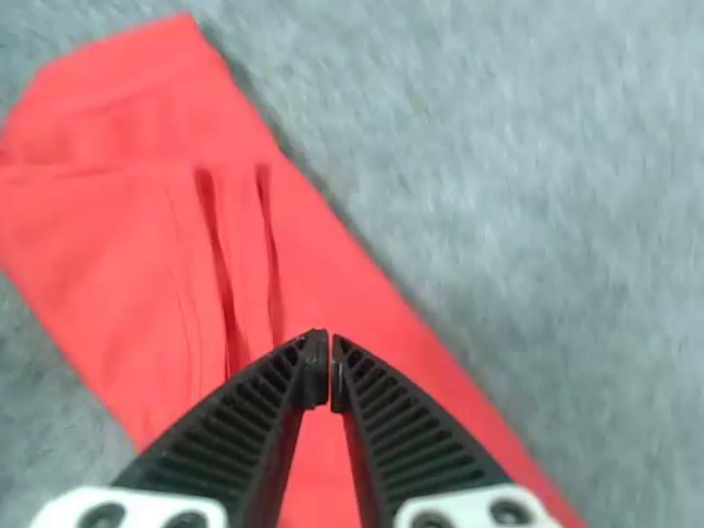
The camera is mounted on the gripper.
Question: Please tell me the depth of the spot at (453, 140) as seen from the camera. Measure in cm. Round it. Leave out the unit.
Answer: 23

